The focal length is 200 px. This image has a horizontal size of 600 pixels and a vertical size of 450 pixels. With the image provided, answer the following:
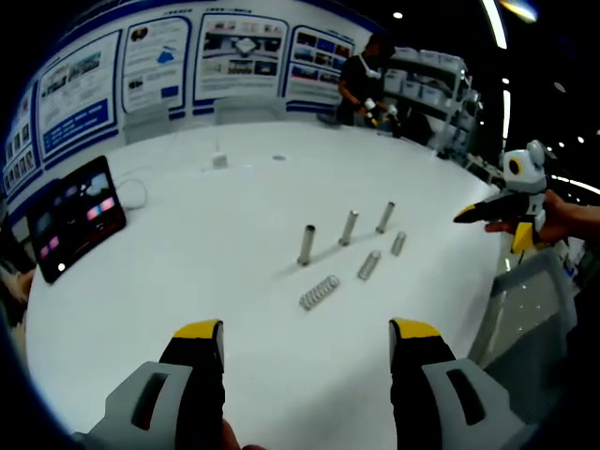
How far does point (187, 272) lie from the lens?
212 millimetres

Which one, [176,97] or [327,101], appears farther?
[327,101]

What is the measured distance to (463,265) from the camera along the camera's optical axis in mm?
289

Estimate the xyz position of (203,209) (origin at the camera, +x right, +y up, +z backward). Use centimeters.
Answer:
(-17.1, 3.5, -31.1)

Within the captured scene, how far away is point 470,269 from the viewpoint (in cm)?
28.3

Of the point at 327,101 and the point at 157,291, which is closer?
the point at 157,291

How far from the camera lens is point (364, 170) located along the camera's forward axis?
56.4 cm

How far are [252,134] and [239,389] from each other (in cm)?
81.8

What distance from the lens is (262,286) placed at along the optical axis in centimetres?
21.8

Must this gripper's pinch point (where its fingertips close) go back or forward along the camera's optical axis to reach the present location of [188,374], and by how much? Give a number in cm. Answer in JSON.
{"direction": "back", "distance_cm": 6.5}

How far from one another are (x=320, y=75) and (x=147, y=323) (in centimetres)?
272.5

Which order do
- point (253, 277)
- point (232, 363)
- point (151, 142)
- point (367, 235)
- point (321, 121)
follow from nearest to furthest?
point (232, 363) → point (253, 277) → point (367, 235) → point (151, 142) → point (321, 121)

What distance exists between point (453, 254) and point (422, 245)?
0.080 m

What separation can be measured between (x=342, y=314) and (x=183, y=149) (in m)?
0.666

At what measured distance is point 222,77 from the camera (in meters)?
1.430

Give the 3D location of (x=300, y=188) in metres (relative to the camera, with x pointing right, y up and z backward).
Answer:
(-0.006, 0.084, -0.405)

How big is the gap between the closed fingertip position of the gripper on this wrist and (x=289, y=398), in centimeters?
9.1

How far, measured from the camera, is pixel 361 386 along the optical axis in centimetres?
13.9

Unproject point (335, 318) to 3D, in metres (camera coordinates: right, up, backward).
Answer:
(0.035, -0.096, -0.198)

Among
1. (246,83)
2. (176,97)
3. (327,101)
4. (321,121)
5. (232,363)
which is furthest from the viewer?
(327,101)

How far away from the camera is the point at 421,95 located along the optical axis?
69.30 inches

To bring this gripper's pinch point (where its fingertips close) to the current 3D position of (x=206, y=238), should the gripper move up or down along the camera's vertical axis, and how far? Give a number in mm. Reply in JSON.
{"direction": "up", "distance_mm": 46}

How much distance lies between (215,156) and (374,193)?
38.5cm

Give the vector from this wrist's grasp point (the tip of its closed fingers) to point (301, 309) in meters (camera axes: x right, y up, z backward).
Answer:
(-0.005, -0.028, -0.086)

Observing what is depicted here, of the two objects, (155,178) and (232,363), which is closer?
(232,363)

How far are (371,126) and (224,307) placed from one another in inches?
67.91

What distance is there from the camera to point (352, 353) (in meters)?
0.167
